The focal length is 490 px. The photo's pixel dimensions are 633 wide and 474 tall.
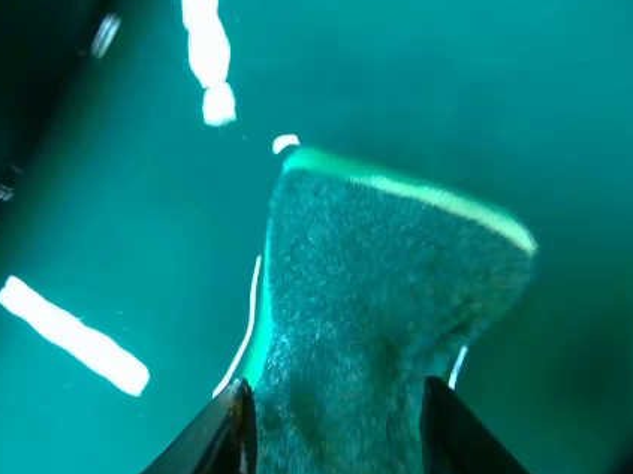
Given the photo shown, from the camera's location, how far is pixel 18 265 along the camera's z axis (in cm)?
13.1

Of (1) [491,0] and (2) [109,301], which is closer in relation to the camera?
(1) [491,0]

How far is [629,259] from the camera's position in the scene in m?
0.120

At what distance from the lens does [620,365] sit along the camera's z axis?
125 mm

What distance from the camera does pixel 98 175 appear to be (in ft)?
0.412

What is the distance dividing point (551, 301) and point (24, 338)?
5.56 inches

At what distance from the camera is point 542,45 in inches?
4.43

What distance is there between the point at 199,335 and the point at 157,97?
0.062 metres

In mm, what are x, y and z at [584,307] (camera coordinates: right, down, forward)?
(70, 18, 123)

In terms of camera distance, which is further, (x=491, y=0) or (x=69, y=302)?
(x=69, y=302)

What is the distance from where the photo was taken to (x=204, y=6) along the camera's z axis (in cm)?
11.6

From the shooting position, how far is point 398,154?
0.120 metres

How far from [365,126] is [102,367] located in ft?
0.314

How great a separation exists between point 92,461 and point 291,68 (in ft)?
0.400

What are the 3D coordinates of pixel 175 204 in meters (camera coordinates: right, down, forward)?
(-0.036, -0.008, 0.126)

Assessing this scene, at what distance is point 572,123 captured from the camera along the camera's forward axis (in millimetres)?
115

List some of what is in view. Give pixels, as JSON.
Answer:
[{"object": "green sponge", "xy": [382, 275]}]
